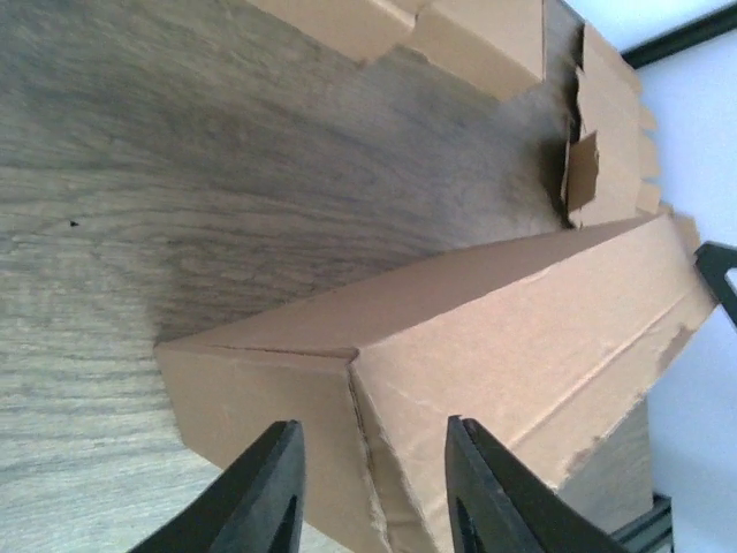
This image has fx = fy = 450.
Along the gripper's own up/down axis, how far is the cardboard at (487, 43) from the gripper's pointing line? The cardboard at (487, 43) is 9.6 cm up.
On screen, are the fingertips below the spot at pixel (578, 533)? No.
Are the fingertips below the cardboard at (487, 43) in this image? Yes.
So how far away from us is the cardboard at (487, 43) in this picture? That's 40.2 cm.
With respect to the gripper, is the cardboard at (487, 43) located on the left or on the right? Right, I think.
